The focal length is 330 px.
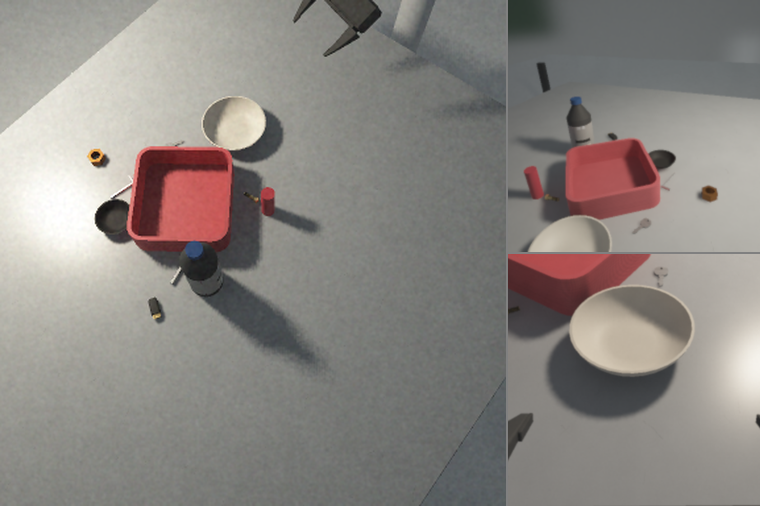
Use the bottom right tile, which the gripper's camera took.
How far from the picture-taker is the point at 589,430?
1.100 ft

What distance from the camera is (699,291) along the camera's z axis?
1.500ft

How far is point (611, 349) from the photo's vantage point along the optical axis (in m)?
0.392

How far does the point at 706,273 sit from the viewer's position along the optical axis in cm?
48.2

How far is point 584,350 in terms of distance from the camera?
1.219 feet

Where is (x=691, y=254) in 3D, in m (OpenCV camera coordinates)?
(0.092, -0.199, 0.512)

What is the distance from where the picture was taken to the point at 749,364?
1.242ft

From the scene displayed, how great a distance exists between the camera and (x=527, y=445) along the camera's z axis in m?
0.328

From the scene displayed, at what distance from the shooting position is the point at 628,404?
1.154 feet

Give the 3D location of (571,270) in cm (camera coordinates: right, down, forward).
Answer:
(-9.3, -16.2, 48.6)

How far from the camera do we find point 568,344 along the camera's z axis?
1.323 ft

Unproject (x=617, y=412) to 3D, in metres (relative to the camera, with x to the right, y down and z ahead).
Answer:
(-0.016, 0.033, 0.346)
